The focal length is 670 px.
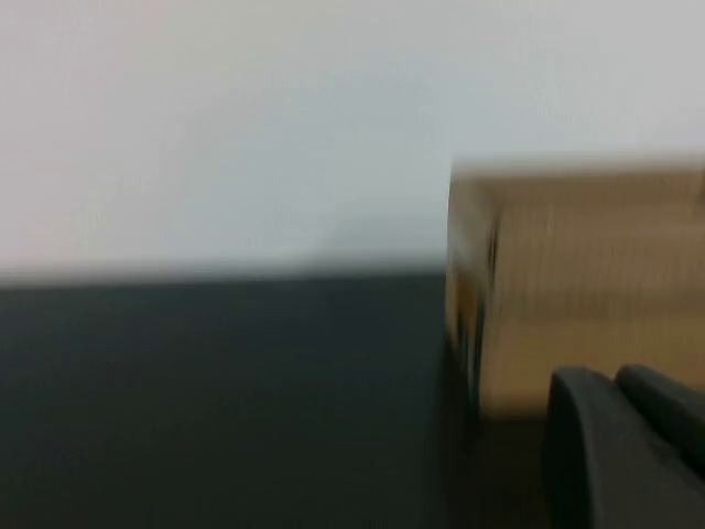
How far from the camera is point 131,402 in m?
0.402

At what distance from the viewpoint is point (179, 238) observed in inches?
23.31

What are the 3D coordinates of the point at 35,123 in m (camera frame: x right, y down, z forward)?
(-0.252, -0.126, 0.544)

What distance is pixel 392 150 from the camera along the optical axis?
1.853ft

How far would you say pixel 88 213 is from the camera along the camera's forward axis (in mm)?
578

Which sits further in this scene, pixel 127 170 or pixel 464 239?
pixel 127 170

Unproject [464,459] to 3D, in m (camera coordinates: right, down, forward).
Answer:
(0.061, 0.096, 0.357)

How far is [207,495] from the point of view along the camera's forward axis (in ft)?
1.092

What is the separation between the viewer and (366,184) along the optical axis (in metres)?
0.578

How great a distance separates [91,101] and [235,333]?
0.745 feet

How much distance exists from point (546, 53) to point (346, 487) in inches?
14.99

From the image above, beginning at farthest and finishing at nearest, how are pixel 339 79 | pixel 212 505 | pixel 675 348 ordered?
1. pixel 339 79
2. pixel 675 348
3. pixel 212 505

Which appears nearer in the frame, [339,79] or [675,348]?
[675,348]

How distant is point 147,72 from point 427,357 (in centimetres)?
31.3

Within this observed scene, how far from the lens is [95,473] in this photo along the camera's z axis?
34.8cm

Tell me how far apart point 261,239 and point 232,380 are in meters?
0.201

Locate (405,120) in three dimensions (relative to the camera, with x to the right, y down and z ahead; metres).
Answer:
(0.047, -0.131, 0.554)

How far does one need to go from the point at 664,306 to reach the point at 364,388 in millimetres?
179

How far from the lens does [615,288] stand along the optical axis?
364mm

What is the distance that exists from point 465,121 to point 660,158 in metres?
0.175

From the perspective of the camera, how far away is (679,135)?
0.572 metres

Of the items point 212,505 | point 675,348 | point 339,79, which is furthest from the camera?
point 339,79
